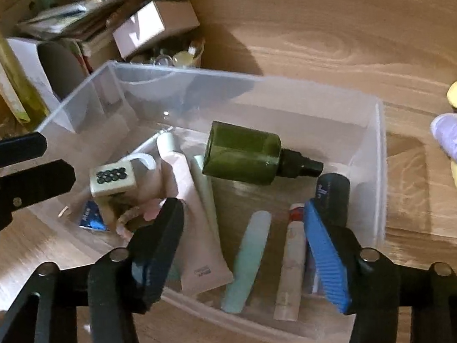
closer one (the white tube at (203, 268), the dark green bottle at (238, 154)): The white tube
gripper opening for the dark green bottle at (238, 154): 0.039m
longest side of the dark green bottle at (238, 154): 0.095m
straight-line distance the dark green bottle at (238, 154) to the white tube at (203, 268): 0.084m
